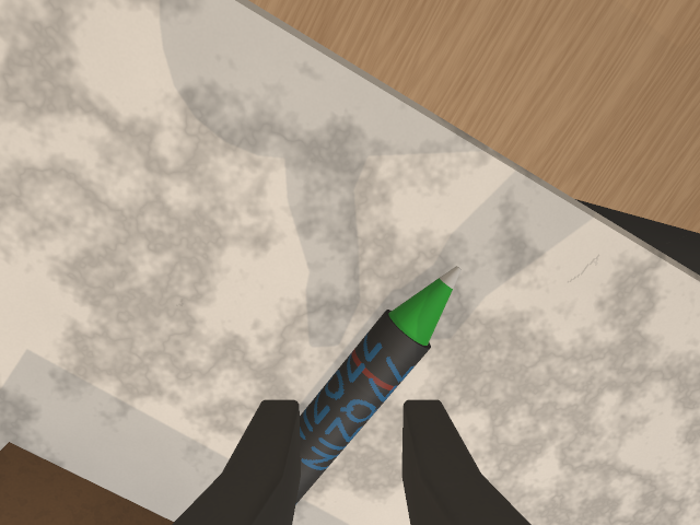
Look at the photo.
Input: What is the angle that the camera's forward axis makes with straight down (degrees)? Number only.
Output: 18
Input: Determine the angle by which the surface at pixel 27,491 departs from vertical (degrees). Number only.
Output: 0
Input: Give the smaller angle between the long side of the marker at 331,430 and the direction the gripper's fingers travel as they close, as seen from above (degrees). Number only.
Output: 53
